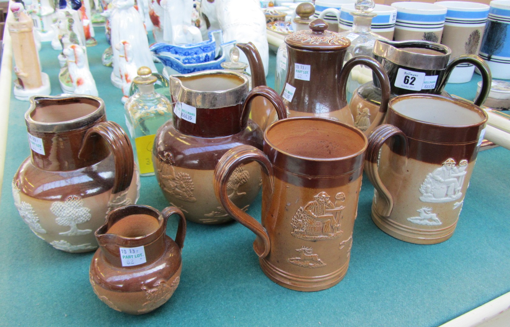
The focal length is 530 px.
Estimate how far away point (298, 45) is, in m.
0.63
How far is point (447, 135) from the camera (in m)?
0.59
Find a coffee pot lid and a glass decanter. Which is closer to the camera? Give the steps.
Coffee pot lid: at (317, 38), depth ≈ 62.8 cm
Glass decanter: at (145, 118), depth ≈ 80.2 cm
Comparison: 62.8 < 80.2
Closer: coffee pot lid
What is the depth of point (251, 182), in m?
0.66
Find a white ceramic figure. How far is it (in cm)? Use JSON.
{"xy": [26, 55], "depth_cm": 99.5}
